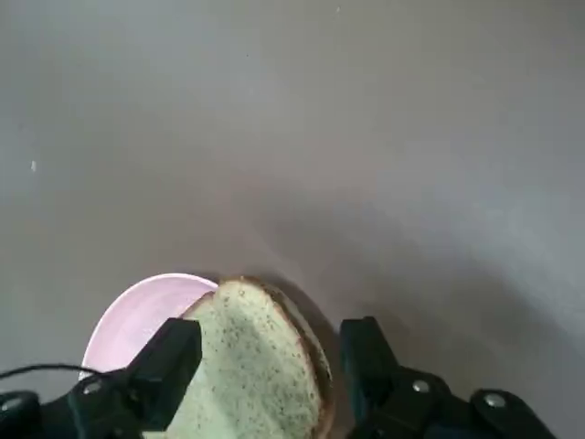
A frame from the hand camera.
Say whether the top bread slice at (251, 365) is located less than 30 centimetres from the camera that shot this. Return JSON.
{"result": true}
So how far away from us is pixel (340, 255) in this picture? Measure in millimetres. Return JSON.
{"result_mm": 234}
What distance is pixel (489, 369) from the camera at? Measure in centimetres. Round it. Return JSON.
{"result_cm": 19}
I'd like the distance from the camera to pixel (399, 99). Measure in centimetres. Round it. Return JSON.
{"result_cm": 23}
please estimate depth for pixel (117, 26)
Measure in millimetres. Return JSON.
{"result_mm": 370}
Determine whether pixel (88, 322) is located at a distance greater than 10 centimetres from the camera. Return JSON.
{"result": true}
